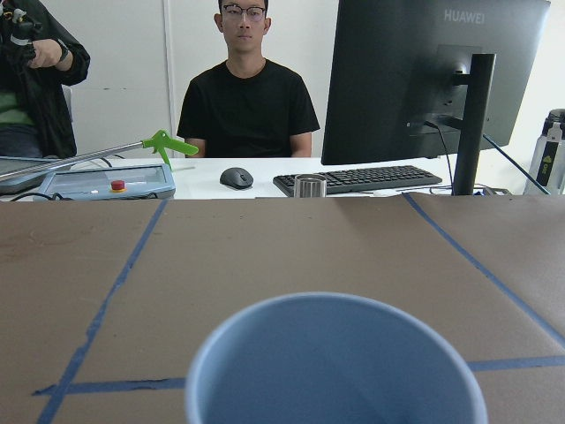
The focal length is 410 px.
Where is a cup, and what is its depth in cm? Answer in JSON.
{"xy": [309, 185], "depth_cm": 71.4}
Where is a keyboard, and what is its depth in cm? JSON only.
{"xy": [404, 176], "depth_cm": 111.1}
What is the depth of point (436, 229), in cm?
56.8
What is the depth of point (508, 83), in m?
0.868
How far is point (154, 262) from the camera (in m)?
0.464
